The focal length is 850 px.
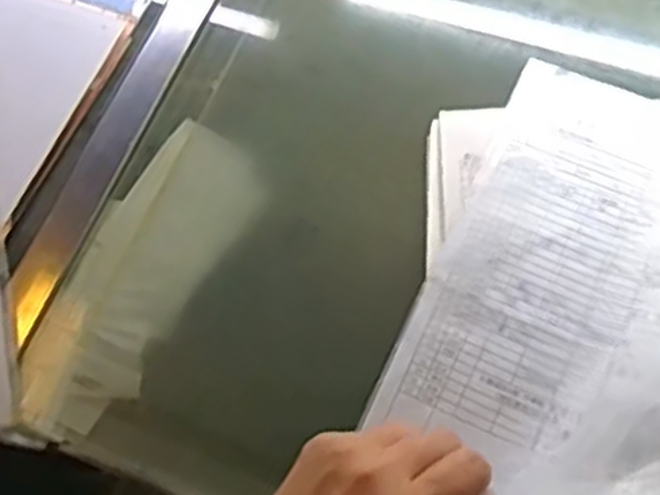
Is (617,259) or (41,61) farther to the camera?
(41,61)

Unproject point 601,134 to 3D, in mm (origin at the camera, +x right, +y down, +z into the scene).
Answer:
(171, -72, 521)

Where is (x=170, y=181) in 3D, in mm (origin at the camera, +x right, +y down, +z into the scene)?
(-101, -44, 554)

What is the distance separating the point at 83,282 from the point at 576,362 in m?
0.296

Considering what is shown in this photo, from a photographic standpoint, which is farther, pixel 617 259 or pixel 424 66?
pixel 424 66

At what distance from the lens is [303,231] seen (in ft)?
1.757

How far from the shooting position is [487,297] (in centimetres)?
49.4

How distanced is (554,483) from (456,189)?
0.180m

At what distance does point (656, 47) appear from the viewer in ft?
1.812

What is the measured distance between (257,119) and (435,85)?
119mm

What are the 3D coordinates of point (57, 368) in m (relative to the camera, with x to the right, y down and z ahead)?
(-0.157, 0.069, 0.512)

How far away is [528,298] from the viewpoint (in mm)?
491

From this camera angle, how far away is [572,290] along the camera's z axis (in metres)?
0.488

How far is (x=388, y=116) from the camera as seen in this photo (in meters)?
0.548

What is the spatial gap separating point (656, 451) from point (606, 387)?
44 millimetres

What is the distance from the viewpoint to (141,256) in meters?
0.538

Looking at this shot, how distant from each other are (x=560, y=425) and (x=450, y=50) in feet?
0.838

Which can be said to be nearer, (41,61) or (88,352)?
(88,352)

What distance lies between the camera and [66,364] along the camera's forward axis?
0.513 metres

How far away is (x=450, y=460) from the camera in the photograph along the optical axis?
1.270 feet

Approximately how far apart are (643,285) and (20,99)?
40.6 cm
